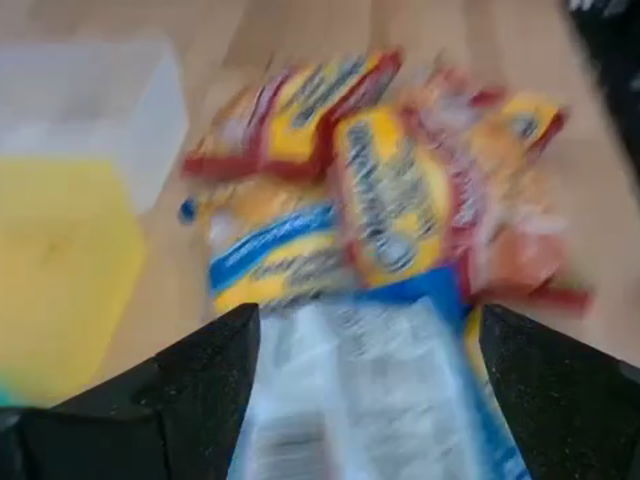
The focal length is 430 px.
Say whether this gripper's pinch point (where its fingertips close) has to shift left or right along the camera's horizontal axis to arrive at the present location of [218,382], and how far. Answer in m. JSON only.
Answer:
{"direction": "left", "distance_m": 0.030}

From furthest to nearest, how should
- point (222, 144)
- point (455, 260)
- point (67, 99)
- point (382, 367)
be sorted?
point (67, 99), point (222, 144), point (455, 260), point (382, 367)

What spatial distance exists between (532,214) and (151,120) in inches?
10.52

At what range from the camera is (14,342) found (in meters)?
0.274

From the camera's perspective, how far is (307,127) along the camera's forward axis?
0.946 feet

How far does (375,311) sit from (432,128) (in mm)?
131

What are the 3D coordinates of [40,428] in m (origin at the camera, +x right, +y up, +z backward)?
(-0.025, -0.017, -0.038)

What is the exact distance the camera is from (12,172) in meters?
0.283

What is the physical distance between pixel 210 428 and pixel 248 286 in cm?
17.4

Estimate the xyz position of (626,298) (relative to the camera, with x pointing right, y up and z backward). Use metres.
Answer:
(0.185, -0.035, -0.255)

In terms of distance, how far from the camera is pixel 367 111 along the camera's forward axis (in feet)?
0.943

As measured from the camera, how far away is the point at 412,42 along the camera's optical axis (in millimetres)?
437

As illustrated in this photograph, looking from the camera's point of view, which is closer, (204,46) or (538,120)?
(538,120)

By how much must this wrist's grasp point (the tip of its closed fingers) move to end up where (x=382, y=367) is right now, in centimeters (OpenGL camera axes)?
(1.3, -3.2, -6.6)

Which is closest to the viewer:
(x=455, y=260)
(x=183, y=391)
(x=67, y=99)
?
(x=183, y=391)

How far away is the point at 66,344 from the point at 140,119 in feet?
0.519

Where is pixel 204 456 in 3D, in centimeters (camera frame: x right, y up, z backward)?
(-2.0, -3.7, -7.3)

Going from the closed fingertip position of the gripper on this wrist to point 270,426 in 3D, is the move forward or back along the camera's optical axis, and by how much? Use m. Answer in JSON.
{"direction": "forward", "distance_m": 0.056}

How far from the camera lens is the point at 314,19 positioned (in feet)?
1.585

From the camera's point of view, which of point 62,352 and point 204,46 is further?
point 204,46

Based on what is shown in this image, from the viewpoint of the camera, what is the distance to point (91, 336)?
272mm

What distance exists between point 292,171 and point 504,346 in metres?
0.214

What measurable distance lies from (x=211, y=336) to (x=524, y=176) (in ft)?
0.717

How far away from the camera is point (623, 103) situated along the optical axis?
1.158ft

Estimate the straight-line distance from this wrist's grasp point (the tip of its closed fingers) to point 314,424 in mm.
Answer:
76

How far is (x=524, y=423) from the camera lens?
0.084 meters

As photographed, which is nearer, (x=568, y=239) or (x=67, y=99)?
(x=568, y=239)
